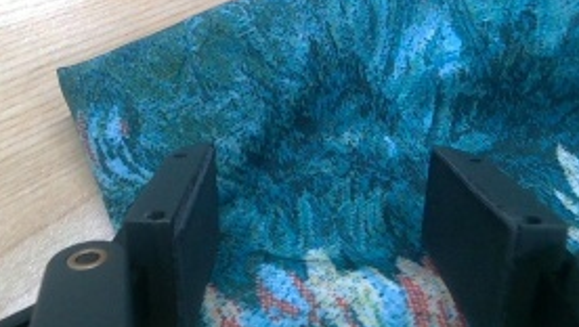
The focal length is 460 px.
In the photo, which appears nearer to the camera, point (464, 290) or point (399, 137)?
point (464, 290)

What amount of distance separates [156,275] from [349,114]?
6.0 cm

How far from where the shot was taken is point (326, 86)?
10.6 cm

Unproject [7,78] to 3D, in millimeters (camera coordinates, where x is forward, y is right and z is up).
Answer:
(123, -78, 24)

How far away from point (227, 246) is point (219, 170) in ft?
0.05

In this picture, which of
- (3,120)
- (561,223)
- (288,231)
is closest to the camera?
(561,223)

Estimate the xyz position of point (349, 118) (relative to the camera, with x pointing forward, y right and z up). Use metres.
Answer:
(0.109, 0.014, 0.011)

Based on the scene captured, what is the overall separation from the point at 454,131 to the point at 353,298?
0.05 m

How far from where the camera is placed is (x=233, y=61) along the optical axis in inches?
3.97

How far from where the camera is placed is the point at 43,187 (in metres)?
0.11

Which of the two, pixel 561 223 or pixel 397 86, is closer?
pixel 561 223

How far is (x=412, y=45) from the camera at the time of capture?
11.2cm

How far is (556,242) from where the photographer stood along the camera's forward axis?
7.0 cm

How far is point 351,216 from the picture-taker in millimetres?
97

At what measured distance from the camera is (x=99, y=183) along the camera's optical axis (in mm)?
98

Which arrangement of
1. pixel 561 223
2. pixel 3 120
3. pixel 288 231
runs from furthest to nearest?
pixel 3 120 → pixel 288 231 → pixel 561 223

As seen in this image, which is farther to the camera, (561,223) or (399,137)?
(399,137)

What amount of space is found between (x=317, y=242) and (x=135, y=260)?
38 mm

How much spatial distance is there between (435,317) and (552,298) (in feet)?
0.07

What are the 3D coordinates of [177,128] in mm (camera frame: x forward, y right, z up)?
(98, -24, 8)

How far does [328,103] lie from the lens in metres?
0.11

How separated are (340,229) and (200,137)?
0.04 metres

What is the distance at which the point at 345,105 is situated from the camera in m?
0.11
